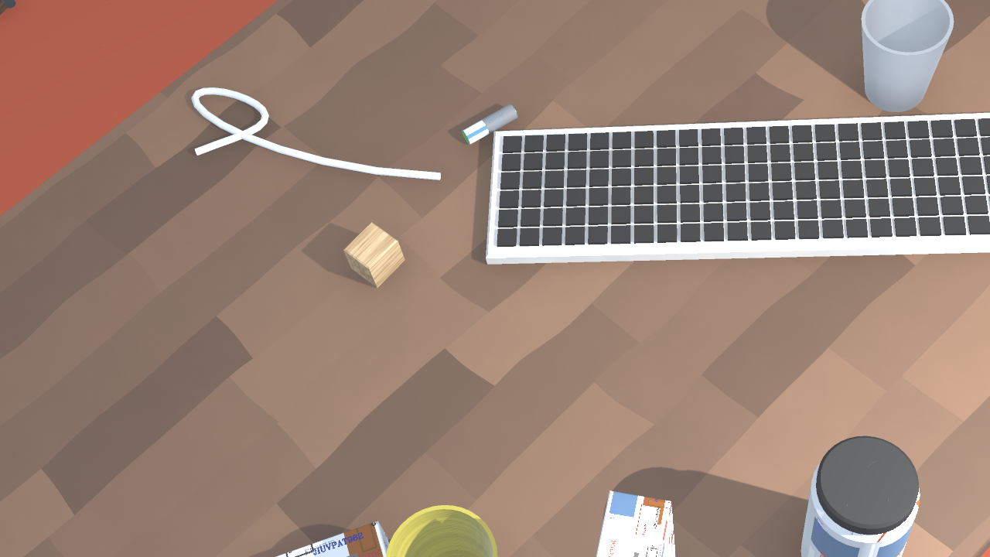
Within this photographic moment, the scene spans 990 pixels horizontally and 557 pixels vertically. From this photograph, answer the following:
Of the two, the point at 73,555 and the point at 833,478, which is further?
the point at 73,555

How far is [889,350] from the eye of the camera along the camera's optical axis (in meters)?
1.079

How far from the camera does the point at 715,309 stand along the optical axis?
1117mm

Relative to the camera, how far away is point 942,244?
1.103 m

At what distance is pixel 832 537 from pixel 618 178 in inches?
15.44

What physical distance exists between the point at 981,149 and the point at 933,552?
0.347 meters

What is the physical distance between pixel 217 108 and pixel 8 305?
260mm

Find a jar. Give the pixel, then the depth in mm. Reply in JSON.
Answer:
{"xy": [861, 500], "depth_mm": 870}

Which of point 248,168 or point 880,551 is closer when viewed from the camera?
point 880,551

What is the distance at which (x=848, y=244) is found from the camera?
3.655 ft

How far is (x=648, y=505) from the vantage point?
0.867 metres

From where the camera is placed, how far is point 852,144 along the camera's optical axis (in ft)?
3.796

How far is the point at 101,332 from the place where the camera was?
118.6cm

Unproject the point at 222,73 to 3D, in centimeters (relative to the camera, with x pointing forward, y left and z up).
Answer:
(131.3, 25.8, 19.4)

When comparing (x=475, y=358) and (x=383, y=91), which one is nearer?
(x=475, y=358)

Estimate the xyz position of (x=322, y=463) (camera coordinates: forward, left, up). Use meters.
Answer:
(1.097, 0.137, -0.146)

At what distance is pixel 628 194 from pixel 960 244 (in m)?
0.268

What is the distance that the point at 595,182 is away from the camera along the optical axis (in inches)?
46.17
